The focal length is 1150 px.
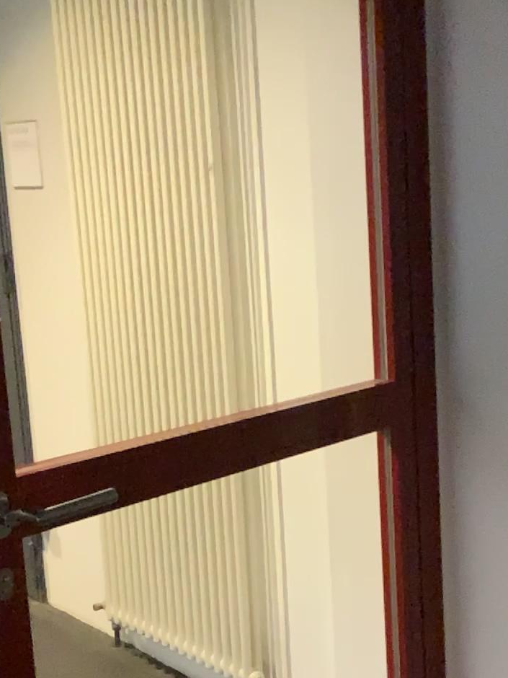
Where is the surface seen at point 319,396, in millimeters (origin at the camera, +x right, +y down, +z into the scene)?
(133, 117, 2322)

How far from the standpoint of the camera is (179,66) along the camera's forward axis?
295cm

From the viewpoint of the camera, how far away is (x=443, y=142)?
225 centimetres

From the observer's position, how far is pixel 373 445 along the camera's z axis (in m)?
2.36

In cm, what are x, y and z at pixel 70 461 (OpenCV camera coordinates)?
(-28, 19, 177)

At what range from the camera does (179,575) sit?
329cm

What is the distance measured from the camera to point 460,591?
2318 mm

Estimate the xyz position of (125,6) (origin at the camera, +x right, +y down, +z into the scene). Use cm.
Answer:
(-34, -88, 314)

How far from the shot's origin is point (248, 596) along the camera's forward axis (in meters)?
3.13

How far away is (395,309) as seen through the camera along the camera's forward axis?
233 centimetres

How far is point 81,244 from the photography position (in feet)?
11.6

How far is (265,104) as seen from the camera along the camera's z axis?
9.33 feet
